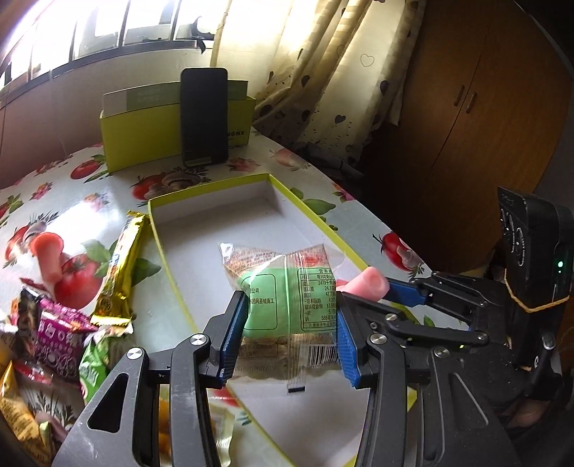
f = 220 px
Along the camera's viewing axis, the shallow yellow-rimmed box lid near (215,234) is 8.8 in out.
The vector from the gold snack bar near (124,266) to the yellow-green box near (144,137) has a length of 9.0 in.
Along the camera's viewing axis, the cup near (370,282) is 5.8 in out.
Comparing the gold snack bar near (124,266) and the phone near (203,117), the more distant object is the phone.
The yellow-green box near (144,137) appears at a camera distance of 10.2 in.
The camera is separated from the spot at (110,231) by 7.5 in.
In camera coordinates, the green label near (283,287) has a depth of 3.6 in.
